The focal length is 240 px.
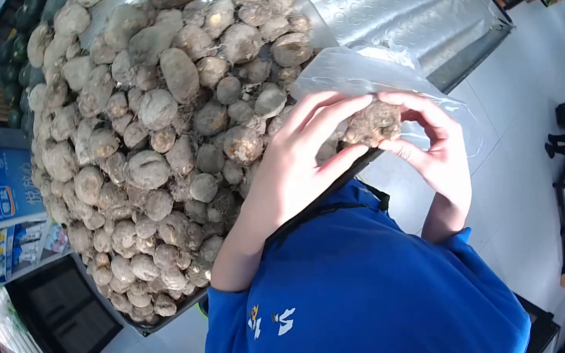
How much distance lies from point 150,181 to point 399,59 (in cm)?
45.9

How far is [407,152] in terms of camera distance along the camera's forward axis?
19.0 centimetres

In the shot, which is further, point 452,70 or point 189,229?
point 452,70

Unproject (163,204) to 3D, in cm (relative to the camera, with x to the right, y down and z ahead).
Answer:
(-18.9, 4.2, 33.9)

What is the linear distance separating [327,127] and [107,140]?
33.3 centimetres

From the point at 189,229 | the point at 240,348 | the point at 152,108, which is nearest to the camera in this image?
the point at 240,348

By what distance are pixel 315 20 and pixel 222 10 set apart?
14.4cm

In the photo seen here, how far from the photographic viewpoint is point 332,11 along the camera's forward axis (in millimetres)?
364

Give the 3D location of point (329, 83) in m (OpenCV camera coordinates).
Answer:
(0.045, -0.094, 0.223)

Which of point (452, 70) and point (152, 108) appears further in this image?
point (452, 70)

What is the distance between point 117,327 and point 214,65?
8.317ft

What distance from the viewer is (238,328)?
0.24m

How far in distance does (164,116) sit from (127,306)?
0.48m

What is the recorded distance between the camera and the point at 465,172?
7.22 inches

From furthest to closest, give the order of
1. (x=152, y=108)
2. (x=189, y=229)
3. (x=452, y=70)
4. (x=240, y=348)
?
1. (x=452, y=70)
2. (x=189, y=229)
3. (x=152, y=108)
4. (x=240, y=348)

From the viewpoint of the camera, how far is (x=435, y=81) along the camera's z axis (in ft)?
1.50

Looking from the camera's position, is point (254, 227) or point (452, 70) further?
point (452, 70)

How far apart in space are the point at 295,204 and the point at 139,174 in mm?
235

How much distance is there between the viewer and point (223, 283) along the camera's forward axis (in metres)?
0.29

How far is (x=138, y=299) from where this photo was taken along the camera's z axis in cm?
43.0

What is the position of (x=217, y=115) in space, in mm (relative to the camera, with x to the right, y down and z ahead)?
(-101, -94, 351)

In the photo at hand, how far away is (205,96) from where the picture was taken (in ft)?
1.13

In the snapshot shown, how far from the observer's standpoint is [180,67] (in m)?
0.27
